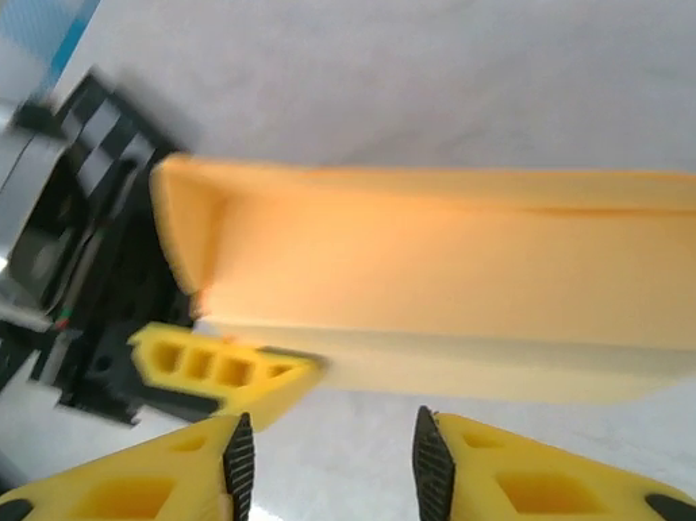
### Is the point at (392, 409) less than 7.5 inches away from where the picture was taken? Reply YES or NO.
NO

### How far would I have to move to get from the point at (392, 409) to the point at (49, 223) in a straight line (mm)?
approx 298 millimeters

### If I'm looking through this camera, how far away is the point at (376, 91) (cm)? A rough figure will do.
About 48 centimeters.

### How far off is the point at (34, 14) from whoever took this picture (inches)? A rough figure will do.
The camera is 27 inches from the point at (34, 14).

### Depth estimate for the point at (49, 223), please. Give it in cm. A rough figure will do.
The camera is 15 centimeters from the point at (49, 223).

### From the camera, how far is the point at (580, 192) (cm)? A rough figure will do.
14 centimeters or so.

